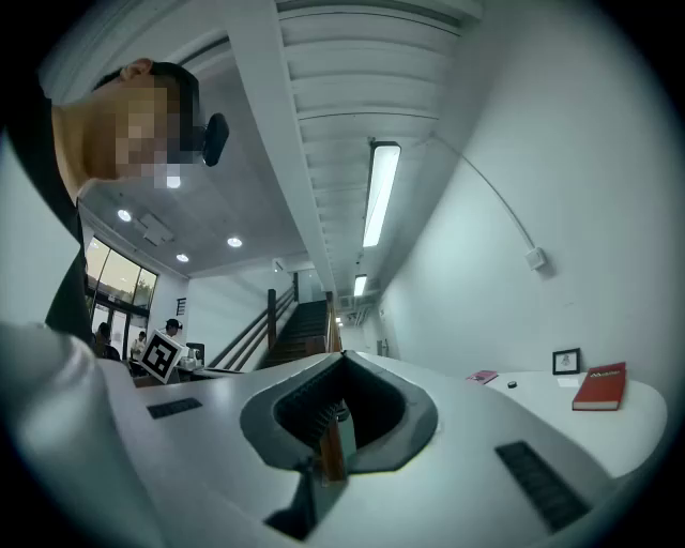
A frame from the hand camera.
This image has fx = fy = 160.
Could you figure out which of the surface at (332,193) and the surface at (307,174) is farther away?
The surface at (332,193).
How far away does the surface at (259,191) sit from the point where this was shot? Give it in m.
1.60 metres.
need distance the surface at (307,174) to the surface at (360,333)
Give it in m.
4.62 metres.
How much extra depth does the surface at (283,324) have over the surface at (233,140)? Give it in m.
2.81 metres.
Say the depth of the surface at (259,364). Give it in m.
2.50 metres.
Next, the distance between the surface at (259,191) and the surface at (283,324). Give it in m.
3.21 metres.
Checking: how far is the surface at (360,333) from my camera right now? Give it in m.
4.83 metres.
